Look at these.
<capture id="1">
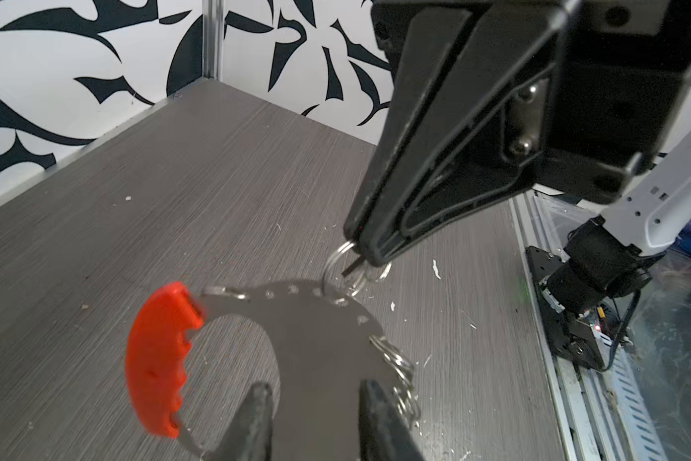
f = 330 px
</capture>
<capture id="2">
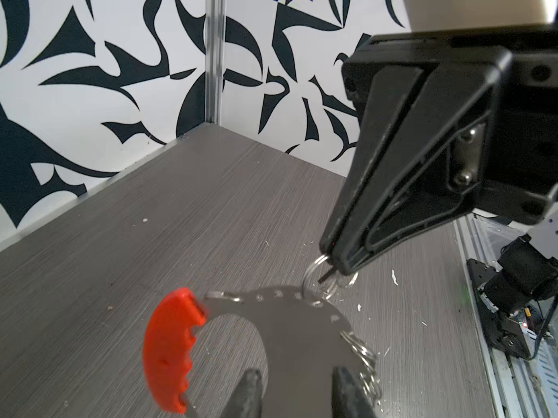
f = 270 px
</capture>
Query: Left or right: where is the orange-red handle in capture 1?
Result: Left
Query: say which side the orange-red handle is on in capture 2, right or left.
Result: Left
